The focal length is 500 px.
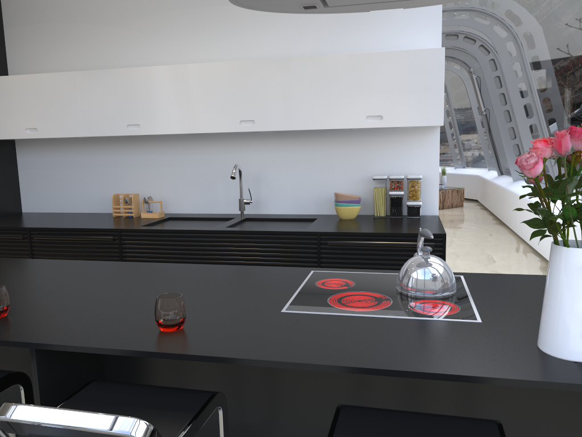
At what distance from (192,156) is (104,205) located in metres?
0.97

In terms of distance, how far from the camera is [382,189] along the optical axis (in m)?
3.77

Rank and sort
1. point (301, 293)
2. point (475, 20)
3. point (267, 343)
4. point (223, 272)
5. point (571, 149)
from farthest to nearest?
point (475, 20)
point (223, 272)
point (301, 293)
point (267, 343)
point (571, 149)

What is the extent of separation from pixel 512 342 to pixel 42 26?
455cm

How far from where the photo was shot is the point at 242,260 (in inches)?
134

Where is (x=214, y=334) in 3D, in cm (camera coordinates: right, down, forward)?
(-23, 35, 151)

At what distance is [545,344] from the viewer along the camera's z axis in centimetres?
132

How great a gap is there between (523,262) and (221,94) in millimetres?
4106

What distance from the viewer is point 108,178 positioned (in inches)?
175

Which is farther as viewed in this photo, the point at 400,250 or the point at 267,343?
the point at 400,250

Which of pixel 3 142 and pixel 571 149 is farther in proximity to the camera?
pixel 3 142

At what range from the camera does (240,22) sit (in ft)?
13.1

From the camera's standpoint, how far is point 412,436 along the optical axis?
1161mm

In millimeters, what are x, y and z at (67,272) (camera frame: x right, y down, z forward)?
(-1034, 248, 2331)

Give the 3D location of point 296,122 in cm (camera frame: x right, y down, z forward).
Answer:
(4, -70, 366)

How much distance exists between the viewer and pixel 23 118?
4.17 m

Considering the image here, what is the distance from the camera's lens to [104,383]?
146 centimetres

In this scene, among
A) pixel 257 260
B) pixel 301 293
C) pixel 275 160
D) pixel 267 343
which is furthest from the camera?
pixel 275 160

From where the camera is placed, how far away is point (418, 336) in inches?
57.5

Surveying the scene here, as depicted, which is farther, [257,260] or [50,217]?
[50,217]

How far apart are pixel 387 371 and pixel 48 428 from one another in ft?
2.63

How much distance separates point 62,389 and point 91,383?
8.5 inches

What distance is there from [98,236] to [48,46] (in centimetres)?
195
